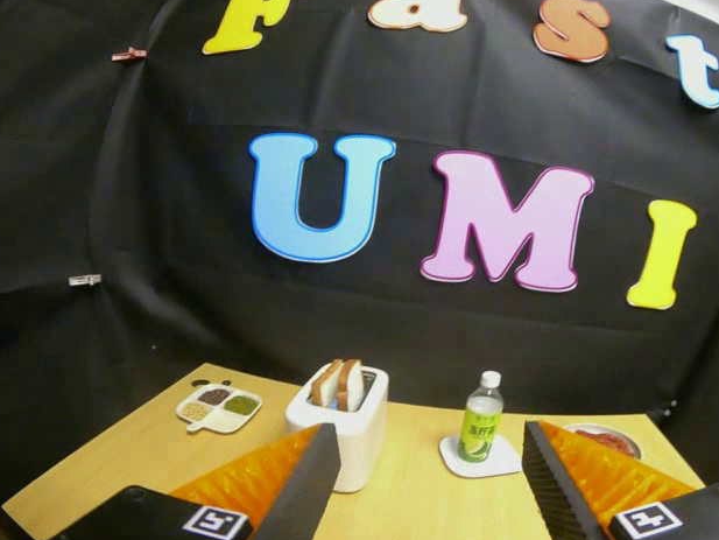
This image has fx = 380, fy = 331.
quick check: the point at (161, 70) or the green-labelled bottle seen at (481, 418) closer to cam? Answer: the green-labelled bottle seen at (481, 418)
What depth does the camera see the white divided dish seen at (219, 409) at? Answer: roughly 28.3 inches
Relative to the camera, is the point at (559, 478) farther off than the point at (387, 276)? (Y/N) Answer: N
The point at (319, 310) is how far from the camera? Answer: roughly 36.6 inches
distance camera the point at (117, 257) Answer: roughly 38.1 inches
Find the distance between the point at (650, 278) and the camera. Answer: roughly 29.9 inches
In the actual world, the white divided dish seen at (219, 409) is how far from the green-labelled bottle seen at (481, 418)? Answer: roughly 20.7 inches
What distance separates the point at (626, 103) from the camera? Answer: roughly 27.8 inches
